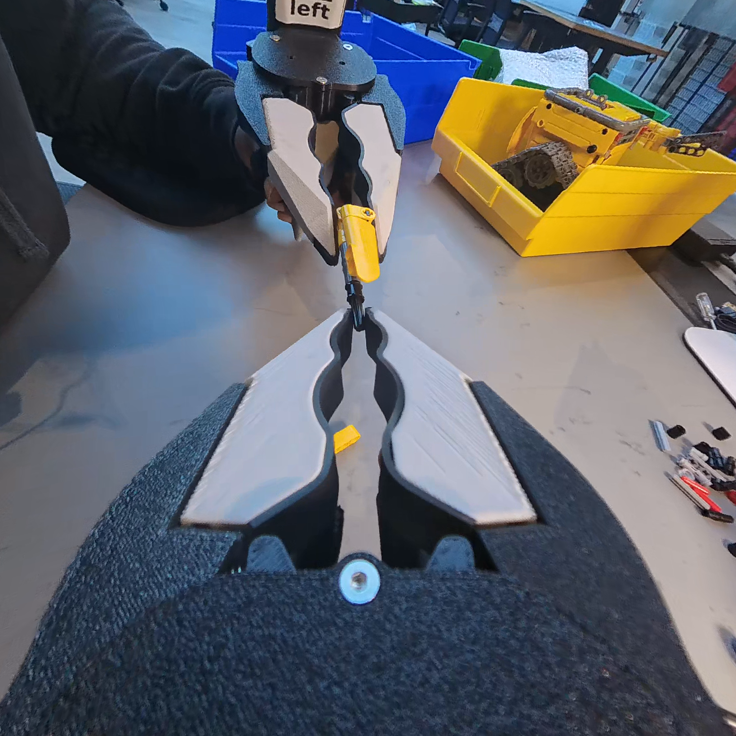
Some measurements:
Point (x=662, y=436) lies at roughly 25.9 centimetres from the camera.
Between point (x=617, y=305) and point (x=382, y=348), the nearer to the camera turns out to be point (x=382, y=348).
The camera sees point (x=713, y=273) at a depth of 45.6 centimetres.
